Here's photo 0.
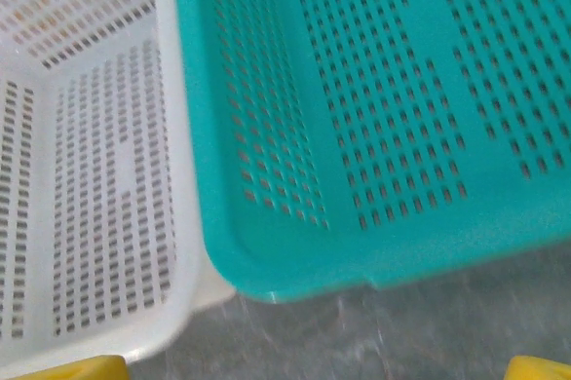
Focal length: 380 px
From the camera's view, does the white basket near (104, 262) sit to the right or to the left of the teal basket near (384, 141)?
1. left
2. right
1. left
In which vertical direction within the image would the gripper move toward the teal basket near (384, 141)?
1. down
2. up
2. up
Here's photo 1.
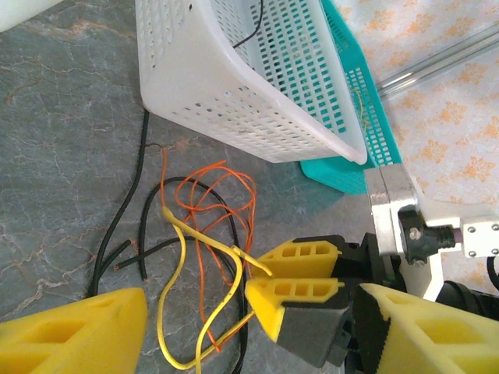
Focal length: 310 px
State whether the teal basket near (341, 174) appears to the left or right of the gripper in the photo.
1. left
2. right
2. right
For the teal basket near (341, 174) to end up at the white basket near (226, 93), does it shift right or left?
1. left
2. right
1. left
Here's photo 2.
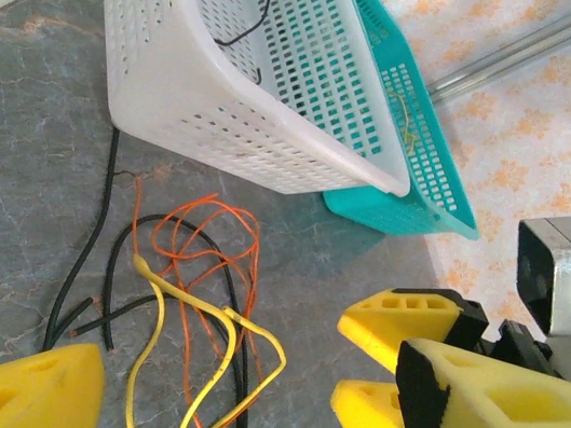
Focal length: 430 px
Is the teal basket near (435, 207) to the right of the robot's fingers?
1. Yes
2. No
1. Yes
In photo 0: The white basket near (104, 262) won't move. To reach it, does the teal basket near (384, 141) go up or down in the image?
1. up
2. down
2. down
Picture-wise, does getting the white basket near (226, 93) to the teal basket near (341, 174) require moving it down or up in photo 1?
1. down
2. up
1. down
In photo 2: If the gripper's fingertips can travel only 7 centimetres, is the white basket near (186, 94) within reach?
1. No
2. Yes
1. No
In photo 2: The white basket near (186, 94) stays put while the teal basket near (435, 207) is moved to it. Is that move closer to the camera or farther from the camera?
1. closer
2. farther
1. closer
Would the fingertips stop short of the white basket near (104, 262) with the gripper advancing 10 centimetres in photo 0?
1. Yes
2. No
1. Yes
